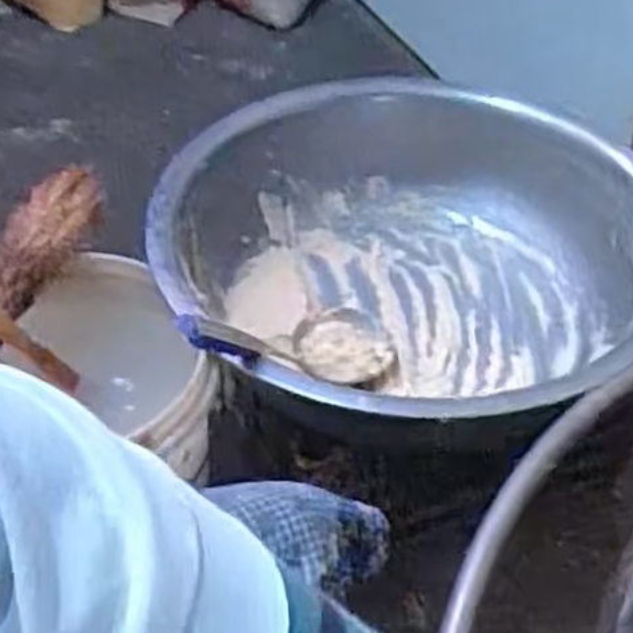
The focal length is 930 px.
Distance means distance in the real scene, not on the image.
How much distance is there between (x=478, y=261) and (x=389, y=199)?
15.3 cm

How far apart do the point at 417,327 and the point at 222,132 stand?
0.337 metres

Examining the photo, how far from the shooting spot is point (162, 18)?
2.569m

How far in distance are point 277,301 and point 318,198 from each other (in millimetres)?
197

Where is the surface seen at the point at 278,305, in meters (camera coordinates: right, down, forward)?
(-0.044, -0.013, 1.083)

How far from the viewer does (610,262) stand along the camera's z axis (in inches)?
41.52

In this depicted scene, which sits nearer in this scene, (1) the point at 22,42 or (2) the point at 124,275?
(2) the point at 124,275

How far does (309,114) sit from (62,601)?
104.6 centimetres

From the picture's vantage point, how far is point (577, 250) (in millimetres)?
1112

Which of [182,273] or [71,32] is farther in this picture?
[71,32]

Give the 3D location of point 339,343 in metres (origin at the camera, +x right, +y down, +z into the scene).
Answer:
(0.026, 0.030, 1.035)

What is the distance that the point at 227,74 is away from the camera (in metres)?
2.503

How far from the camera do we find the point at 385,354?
104.1cm

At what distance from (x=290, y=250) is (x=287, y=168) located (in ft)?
0.356

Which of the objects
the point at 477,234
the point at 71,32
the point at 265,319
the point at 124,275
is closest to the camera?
the point at 124,275

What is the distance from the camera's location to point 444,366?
1043 millimetres

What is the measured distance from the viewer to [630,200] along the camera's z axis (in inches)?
41.18

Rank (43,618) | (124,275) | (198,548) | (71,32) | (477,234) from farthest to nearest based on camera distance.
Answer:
(71,32), (477,234), (124,275), (198,548), (43,618)

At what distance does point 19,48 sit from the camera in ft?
8.568

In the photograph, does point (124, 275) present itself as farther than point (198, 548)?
Yes

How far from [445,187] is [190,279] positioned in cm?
41.5

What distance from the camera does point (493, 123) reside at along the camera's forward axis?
118.8cm

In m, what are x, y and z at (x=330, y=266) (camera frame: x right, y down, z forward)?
(0.018, -0.063, 1.170)
